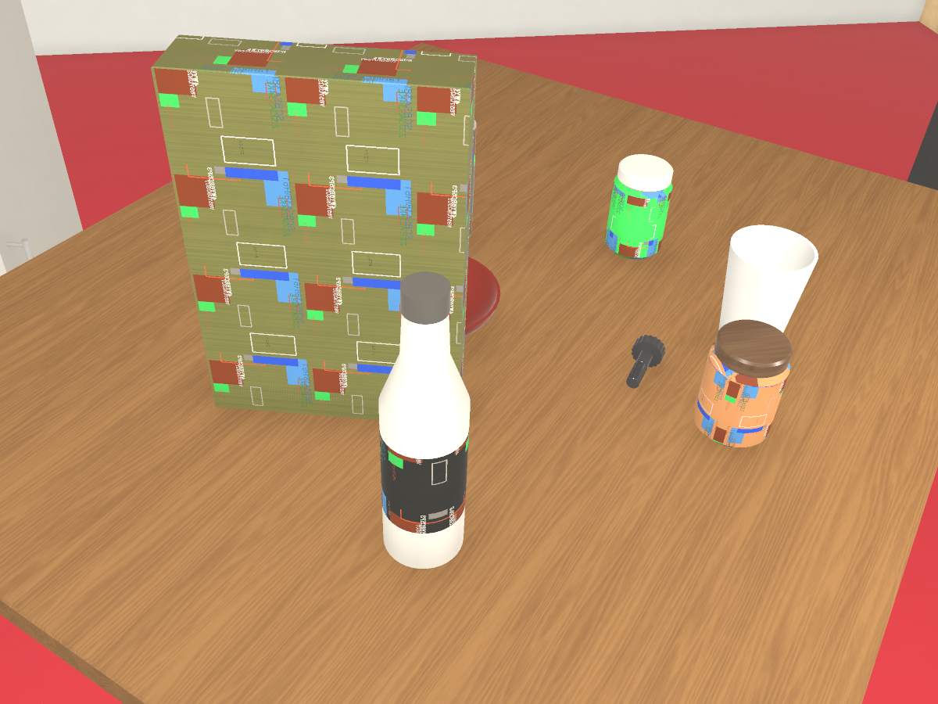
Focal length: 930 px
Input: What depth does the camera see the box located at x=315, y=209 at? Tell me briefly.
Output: The depth is 0.659m.
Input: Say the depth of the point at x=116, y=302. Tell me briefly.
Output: Depth: 0.901m.
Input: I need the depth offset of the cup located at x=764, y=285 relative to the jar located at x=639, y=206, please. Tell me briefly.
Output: My estimate is -0.145m.
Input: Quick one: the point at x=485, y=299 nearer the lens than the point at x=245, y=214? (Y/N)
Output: N
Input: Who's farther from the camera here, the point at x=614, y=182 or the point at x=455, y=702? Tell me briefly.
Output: The point at x=614, y=182 is further away.
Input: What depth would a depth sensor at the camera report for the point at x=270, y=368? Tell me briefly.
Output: Depth: 0.761m.
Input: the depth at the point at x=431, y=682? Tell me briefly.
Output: Estimated at 0.607m.
